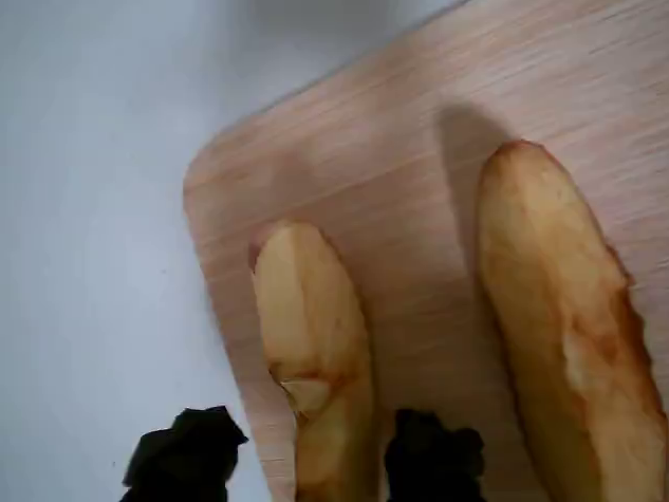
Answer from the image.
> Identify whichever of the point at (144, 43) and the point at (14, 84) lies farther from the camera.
the point at (14, 84)
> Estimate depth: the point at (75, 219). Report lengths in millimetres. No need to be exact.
about 179 millimetres
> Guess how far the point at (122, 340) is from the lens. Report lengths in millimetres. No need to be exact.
about 168 millimetres
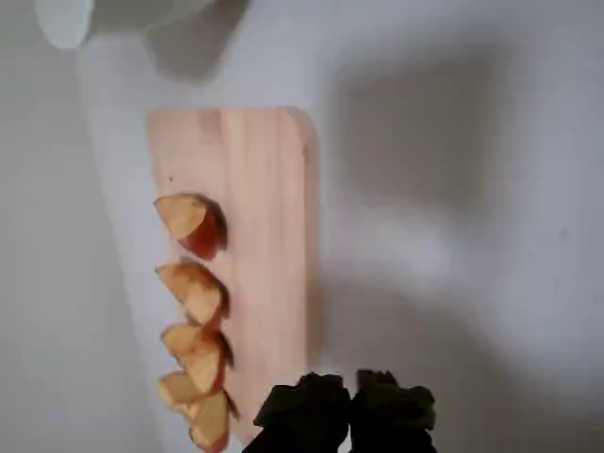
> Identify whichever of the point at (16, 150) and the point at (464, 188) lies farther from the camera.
the point at (16, 150)
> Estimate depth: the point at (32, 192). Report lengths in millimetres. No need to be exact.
about 322 millimetres
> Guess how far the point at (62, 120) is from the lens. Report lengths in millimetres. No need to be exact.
about 321 millimetres
